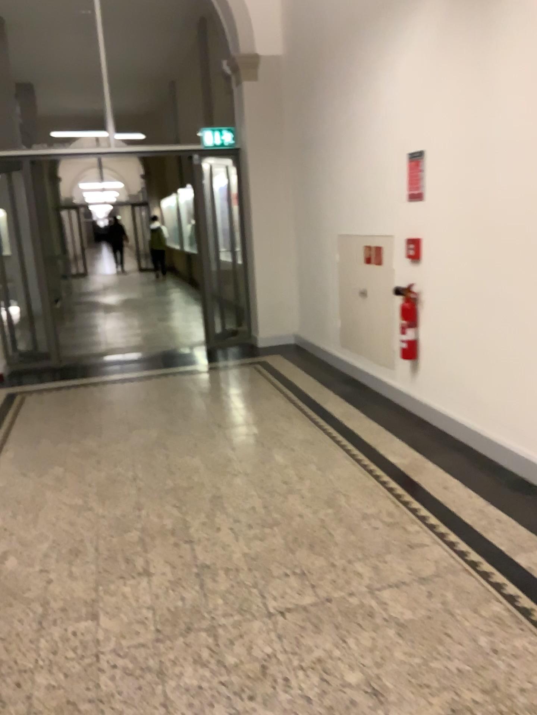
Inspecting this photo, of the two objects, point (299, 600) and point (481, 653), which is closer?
point (481, 653)

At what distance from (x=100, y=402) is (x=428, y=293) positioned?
9.00 feet

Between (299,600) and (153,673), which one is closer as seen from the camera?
(153,673)

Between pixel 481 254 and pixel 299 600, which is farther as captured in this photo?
pixel 481 254

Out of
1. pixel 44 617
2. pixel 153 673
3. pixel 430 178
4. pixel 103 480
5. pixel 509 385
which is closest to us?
pixel 153 673

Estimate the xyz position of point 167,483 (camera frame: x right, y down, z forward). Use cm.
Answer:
(-55, 74, 332)

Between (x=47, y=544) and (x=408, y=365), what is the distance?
255 cm

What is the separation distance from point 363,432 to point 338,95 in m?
2.73

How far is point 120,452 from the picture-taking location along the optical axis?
381cm

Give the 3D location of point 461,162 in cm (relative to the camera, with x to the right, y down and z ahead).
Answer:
(109, -105, 337)

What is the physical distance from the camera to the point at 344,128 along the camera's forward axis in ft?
15.7

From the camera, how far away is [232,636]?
206 centimetres

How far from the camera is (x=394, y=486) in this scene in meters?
3.12

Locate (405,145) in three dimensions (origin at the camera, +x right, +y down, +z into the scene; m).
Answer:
(0.90, -1.34, 3.92)

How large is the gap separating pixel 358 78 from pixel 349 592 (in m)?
3.65

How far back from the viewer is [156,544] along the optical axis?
2.70 m

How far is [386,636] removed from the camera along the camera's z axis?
201 cm

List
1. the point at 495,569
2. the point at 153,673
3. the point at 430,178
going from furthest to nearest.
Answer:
the point at 430,178 → the point at 495,569 → the point at 153,673

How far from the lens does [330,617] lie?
2.12m

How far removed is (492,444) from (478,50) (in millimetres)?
2092

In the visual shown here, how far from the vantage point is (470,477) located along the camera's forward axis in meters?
3.15

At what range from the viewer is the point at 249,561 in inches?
99.5

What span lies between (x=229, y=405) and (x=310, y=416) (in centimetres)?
72
